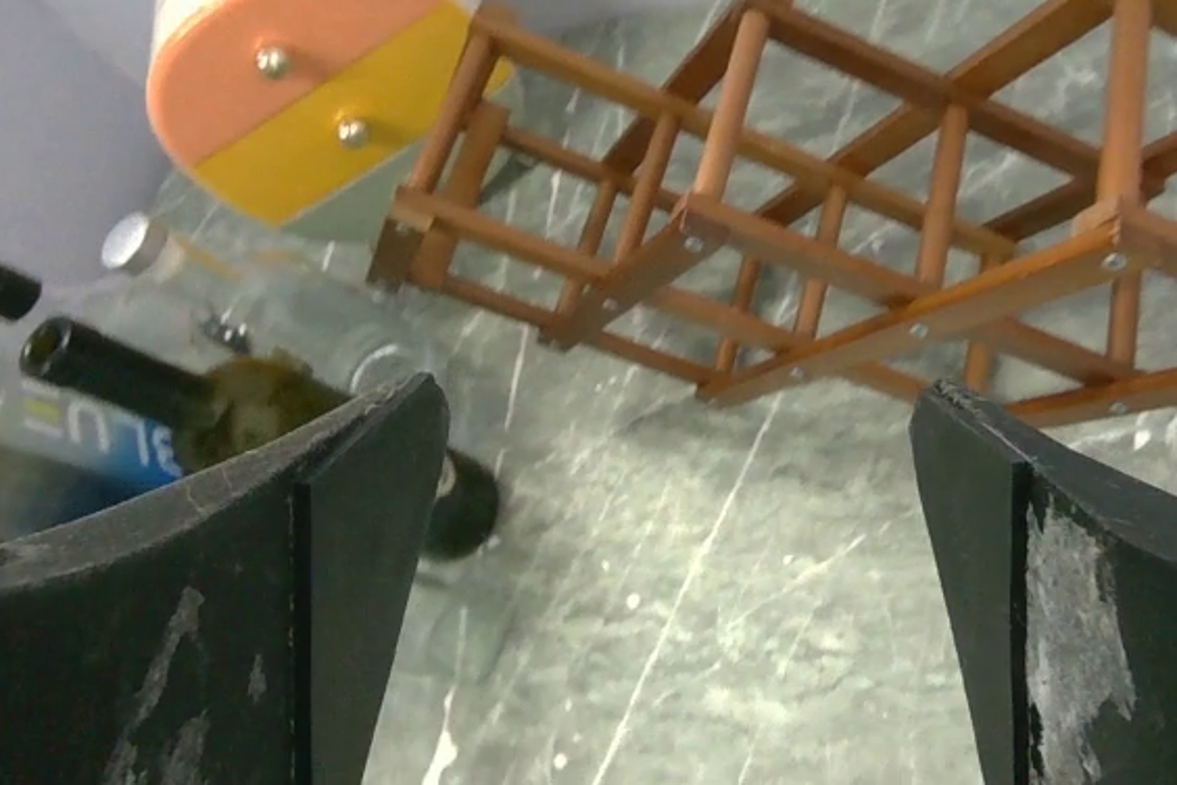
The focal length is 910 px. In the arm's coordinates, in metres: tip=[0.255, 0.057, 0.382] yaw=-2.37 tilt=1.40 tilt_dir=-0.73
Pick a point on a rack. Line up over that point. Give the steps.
Rack: at (1123, 243)
Where the gripper would land: (975, 664)
Offset right in the image ≈ 0.088 m
Offset up in the image ≈ 0.095 m
Image right, in the arm's axes = (cos(yaw), sin(yaw)) = (cos(-2.37), sin(-2.37)) = (-0.717, -0.697)
Image up, in the arm's axes = (-sin(yaw), cos(yaw)) = (0.697, -0.717)
Move = offset right · image right + offset up · image up = 0.088 · (-0.717, -0.697) + 0.095 · (0.697, -0.717) = (0.003, -0.129) m
Goal = tip + move = (0.255, 0.057) + (0.003, -0.129) = (0.258, -0.072) m
Distance to move = √(0.003² + (-0.129)²) = 0.129 m
Already lined up (within 0.02 m)? 0.129 ≥ 0.02, so no
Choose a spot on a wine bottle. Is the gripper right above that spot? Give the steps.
Wine bottle: at (232, 408)
Where the gripper would land: (975, 664)
Offset right in the image ≈ -0.317 m
Offset up in the image ≈ 0.105 m
Image right, in the arm's axes = (cos(yaw), sin(yaw)) = (cos(-2.37), sin(-2.37)) = (-0.717, -0.697)
Image up, in the arm's axes = (-sin(yaw), cos(yaw)) = (0.697, -0.717)
Move = offset right · image right + offset up · image up = -0.317 · (-0.717, -0.697) + 0.105 · (0.697, -0.717) = (0.300, 0.146) m
Goal = tip + move = (0.255, 0.057) + (0.300, 0.146) = (0.555, 0.203) m
Distance to move = √(0.300² + 0.146²) = 0.334 m
Lined up (within 0.02 m)? 0.334 ≥ 0.02, so no
